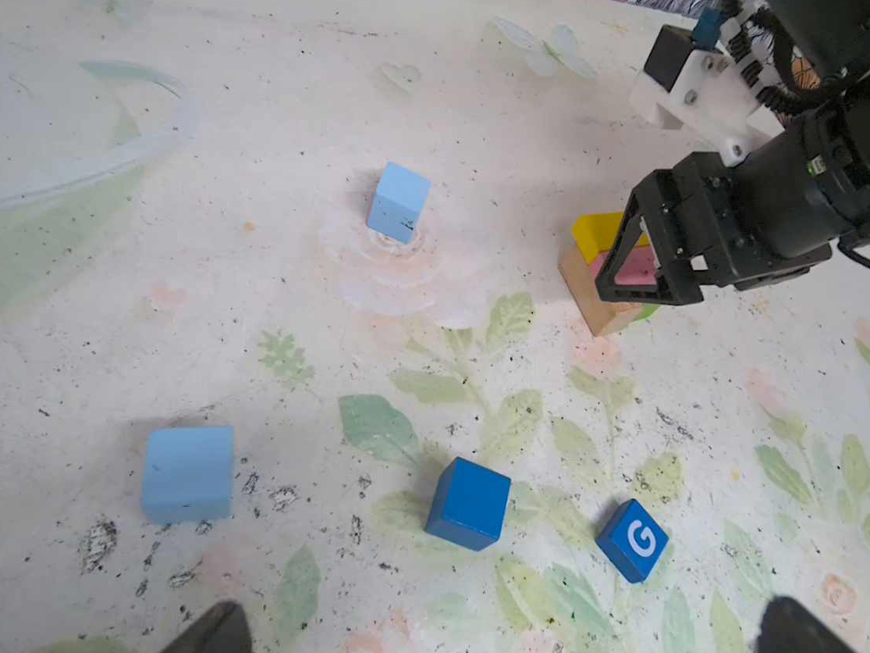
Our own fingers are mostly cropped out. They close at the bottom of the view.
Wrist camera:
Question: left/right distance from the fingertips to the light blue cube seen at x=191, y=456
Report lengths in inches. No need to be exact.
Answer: 5 inches to the left.

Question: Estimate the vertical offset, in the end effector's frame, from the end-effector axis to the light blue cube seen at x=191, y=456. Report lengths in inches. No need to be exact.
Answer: You'd move 2 inches down.

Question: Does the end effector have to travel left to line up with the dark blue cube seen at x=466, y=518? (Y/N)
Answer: Y

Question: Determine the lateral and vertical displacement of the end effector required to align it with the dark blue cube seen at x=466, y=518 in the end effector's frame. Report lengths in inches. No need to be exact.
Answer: It's 1 inch to the left and 4 inches down.

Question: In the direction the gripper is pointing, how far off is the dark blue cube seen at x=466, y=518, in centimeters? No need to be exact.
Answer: About 12 centimeters along the axis.

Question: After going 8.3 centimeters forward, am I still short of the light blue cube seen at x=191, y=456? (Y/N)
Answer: Y

